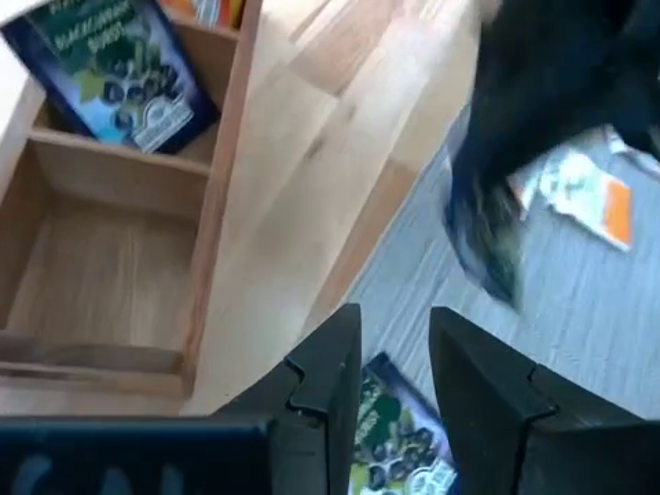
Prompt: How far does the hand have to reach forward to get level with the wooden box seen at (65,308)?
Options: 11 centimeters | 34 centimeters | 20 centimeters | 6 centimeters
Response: 6 centimeters

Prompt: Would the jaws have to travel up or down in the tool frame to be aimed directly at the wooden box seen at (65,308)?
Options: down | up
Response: down

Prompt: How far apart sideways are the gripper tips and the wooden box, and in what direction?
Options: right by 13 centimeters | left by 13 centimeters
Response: left by 13 centimeters

